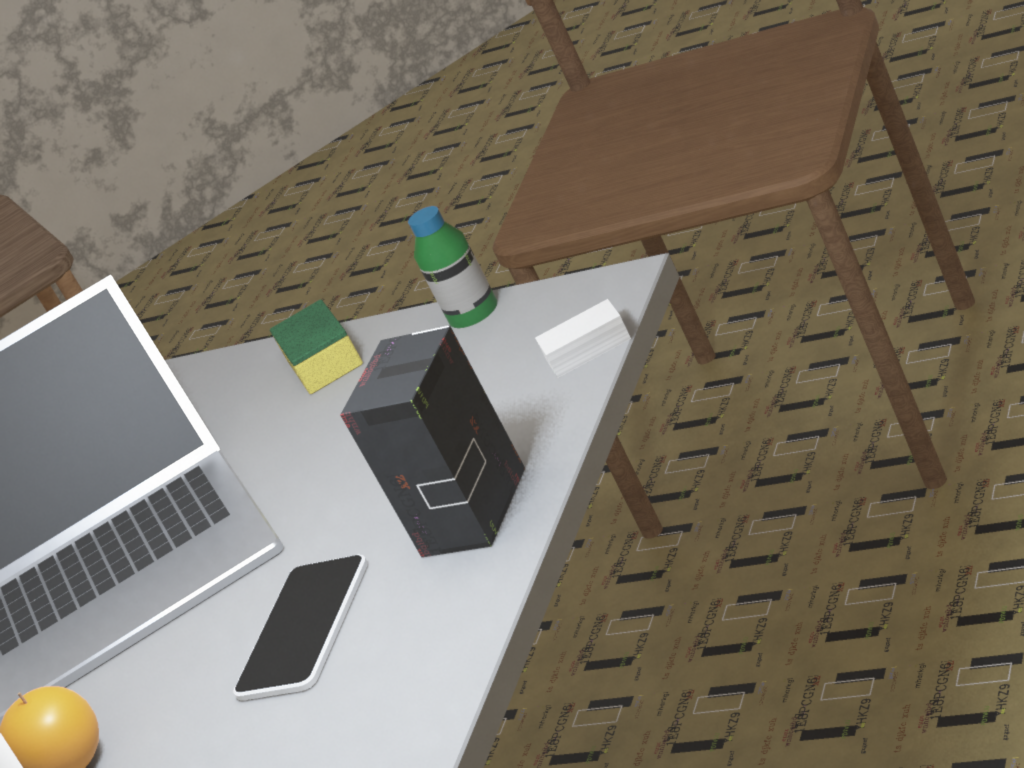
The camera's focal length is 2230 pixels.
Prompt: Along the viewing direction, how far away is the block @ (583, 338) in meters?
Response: 1.90

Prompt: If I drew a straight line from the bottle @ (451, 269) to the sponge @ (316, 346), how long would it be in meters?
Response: 0.15

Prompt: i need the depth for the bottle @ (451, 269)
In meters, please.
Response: 2.02

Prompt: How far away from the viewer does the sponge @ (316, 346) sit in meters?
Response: 2.05

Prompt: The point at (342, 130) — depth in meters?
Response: 4.44

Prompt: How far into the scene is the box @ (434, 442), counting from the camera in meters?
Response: 1.69

